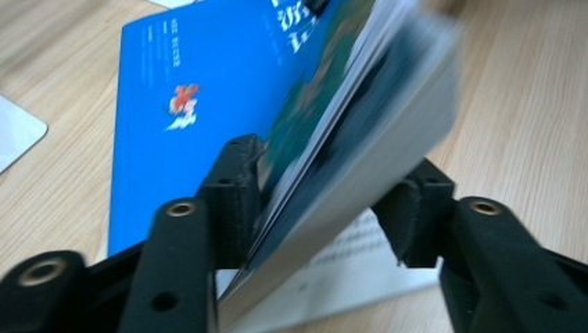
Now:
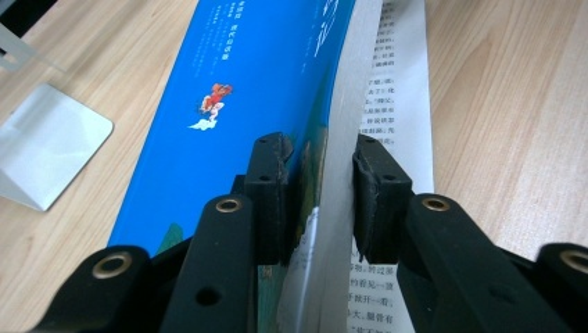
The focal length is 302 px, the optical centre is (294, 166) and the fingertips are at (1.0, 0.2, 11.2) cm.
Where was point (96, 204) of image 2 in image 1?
[14, 212]
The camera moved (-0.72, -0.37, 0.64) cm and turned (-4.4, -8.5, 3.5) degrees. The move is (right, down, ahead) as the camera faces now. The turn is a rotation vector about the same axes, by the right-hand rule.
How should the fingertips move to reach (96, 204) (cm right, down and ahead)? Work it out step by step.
In image 1: (14, 212)
Lens distortion: small
With the camera's turn undone = (14, 212) rotated by (4.4, 8.5, -3.5) degrees = (92, 198)
Parallax in y = 198 - 204 = -6 px, too small to triangulate
Estimated depth ≈ 21.7 cm
Right of the camera ≈ -14.4 cm
Down from the camera ≈ 2.7 cm
From the fingertips = (right, down, depth) - fingertips = (-14.4, 2.7, 21.7) - (1.0, 0.2, 11.2) = (-15.4, 2.5, 10.5) cm
Is that point where the fingertips would close? no
